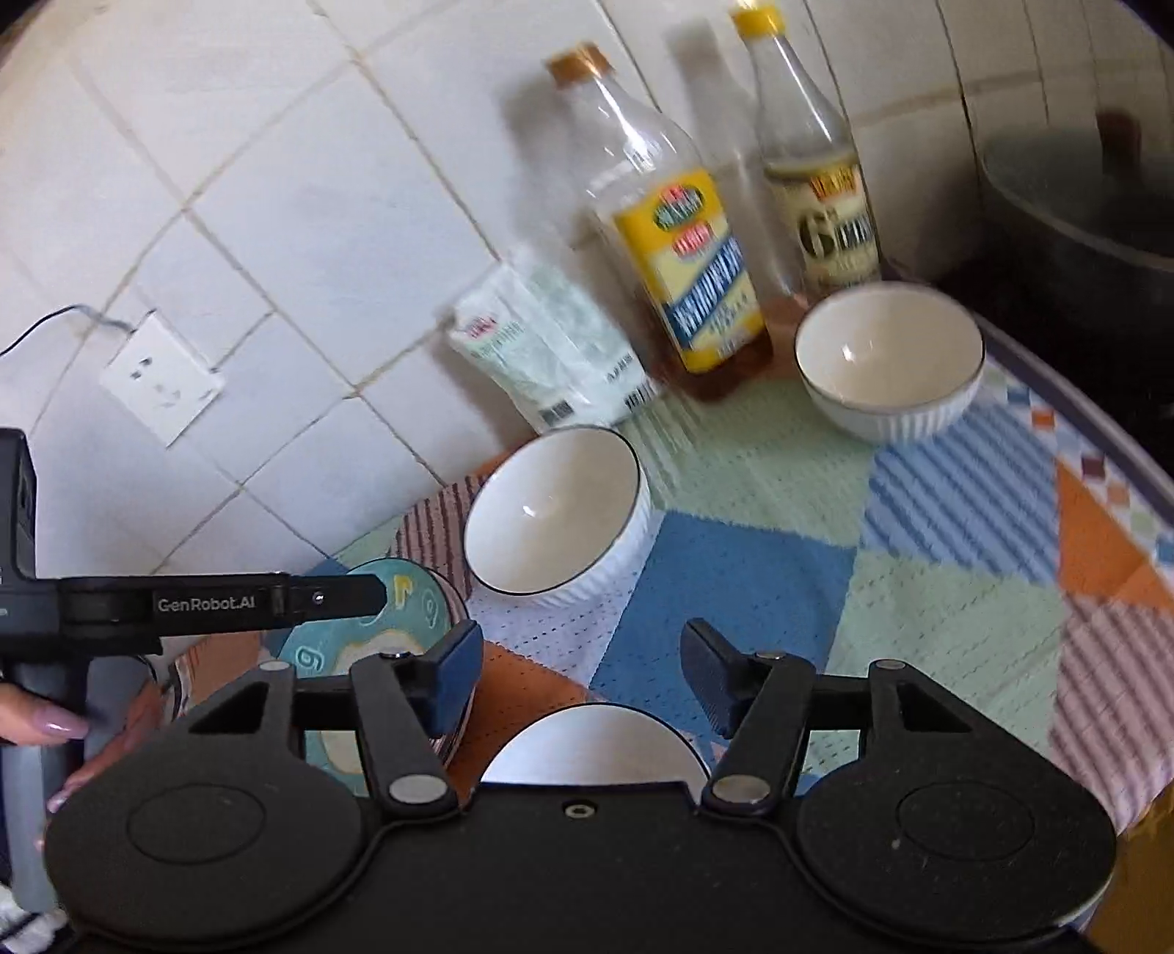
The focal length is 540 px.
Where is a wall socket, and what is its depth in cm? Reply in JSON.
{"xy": [156, 376], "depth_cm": 31.6}
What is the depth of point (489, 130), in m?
0.281
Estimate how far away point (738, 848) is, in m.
0.048
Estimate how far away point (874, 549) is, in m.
0.260
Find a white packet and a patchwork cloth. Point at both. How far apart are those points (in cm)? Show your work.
White packet: at (527, 326), depth ~ 34.8 cm
Patchwork cloth: at (1004, 555), depth ~ 21.8 cm
Difference across the image ~ 29.4 cm
Depth difference = 34.8 - 21.8 = 13.0 cm
Distance = sqrt(difference across the image**2 + depth difference**2) = sqrt(29.4**2 + 13.0**2) = 32.1 cm
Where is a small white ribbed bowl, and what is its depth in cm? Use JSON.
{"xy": [890, 359], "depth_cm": 29.2}
